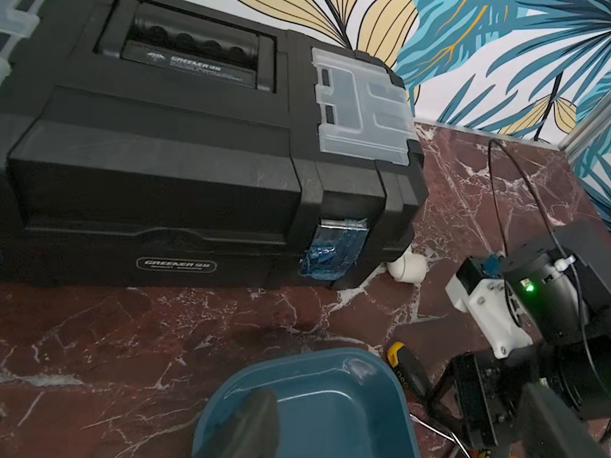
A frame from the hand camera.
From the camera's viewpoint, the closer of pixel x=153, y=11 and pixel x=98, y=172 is pixel x=98, y=172.
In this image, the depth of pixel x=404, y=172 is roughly 0.320 m.
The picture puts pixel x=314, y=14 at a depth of 0.530 m.
